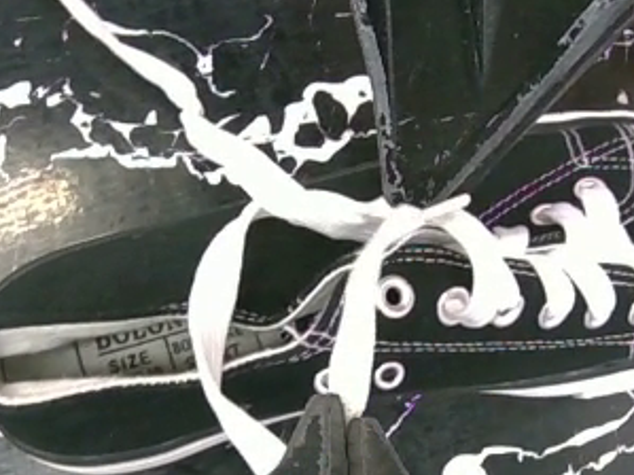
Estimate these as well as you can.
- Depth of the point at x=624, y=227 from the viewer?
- Roughly 0.24 m from the viewpoint.
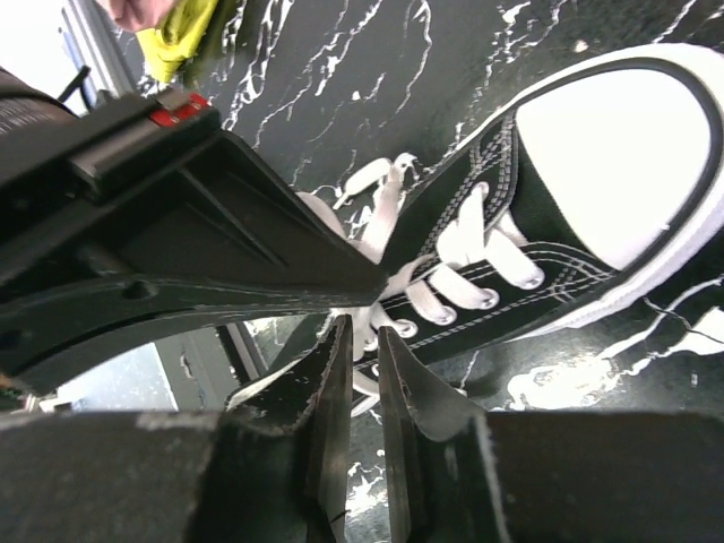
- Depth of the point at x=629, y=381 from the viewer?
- Roughly 0.18 m from the viewpoint.
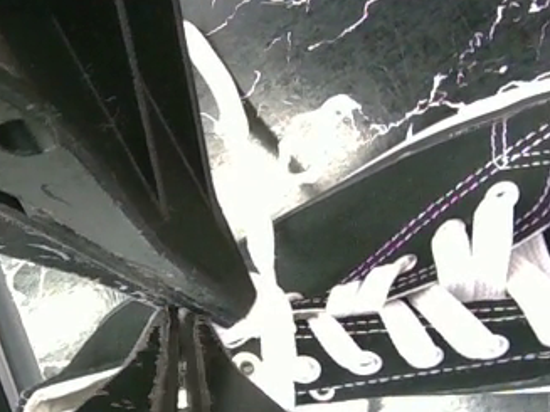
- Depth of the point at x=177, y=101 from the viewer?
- Roughly 0.14 m from the viewpoint.
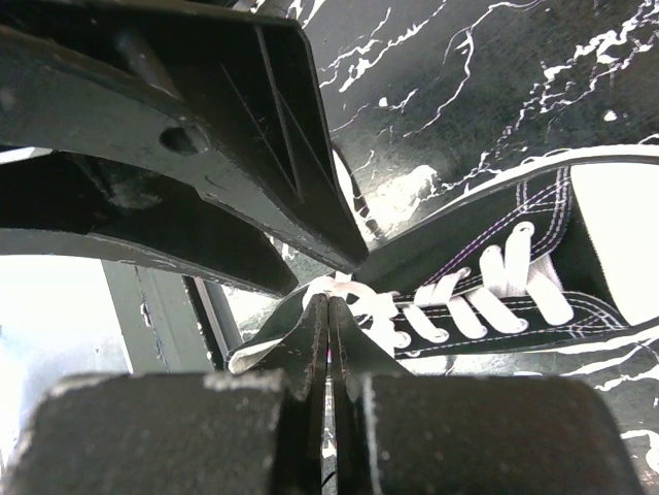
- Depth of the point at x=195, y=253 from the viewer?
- Roughly 0.13 m from the viewpoint.
